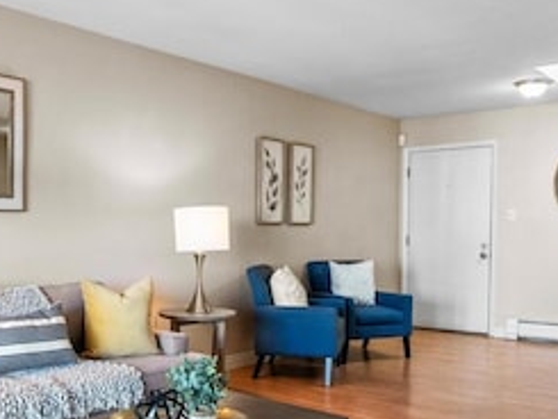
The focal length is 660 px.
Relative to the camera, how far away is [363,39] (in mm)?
4557

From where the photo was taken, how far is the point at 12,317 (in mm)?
2975

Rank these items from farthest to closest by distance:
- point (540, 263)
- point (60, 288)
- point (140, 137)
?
point (540, 263) → point (140, 137) → point (60, 288)

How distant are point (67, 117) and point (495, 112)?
16.2 feet

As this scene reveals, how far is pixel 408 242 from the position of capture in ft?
25.6

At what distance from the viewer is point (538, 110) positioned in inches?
280

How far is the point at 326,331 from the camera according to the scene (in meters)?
4.79

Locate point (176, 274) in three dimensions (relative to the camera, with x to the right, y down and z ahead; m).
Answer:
(-0.77, 0.48, 4.70)

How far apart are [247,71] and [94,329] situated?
9.01 feet

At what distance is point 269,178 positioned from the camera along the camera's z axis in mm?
5697

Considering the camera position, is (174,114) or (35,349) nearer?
(35,349)

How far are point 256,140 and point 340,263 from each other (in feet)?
4.67

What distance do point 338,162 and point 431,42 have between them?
2.21 m

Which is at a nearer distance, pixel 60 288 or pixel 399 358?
pixel 60 288

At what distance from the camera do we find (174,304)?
15.4 feet

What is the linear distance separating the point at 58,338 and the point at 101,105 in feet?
5.68

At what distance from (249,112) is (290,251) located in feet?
4.38

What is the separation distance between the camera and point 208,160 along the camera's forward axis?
5047 mm

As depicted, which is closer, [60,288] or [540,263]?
[60,288]

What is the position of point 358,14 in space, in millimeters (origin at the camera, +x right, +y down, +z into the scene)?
(439, -1147, 4035)

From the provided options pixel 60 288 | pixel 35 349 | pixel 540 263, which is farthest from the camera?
pixel 540 263

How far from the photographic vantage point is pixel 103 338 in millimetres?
3338

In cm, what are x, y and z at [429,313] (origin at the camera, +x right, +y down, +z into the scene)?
(164, 118, 769)
